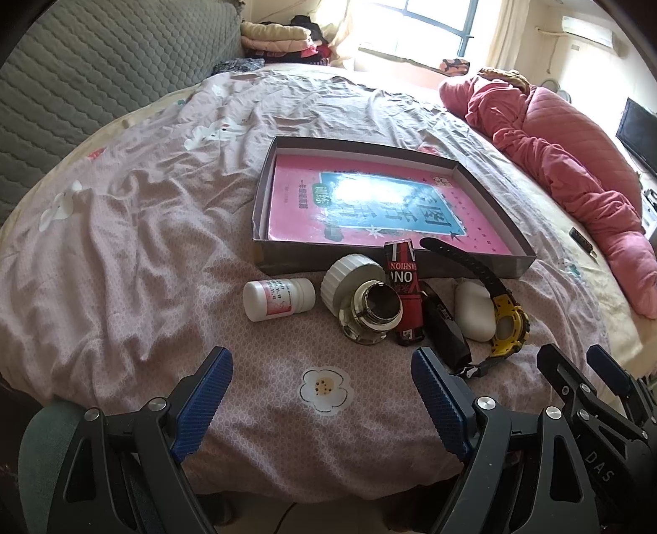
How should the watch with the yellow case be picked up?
Grip it gently by its black strap so the face doesn't get scratched.
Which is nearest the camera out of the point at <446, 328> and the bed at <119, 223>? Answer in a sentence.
Checking the point at <446, 328> against the bed at <119, 223>, the one with less depth is the point at <446, 328>.
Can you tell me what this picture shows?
Robot gripper jaws with blue pads reach toward a bed with a pale pink floral sheet, where a framed pink certificate-like sheet lies beside a white bottle, a watch and other small items.
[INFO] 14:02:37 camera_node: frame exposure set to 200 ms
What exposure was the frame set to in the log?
The frame exposure was set to 200 ms.
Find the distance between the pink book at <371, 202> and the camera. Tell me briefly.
The depth of the pink book at <371, 202> is 29.3 centimetres.
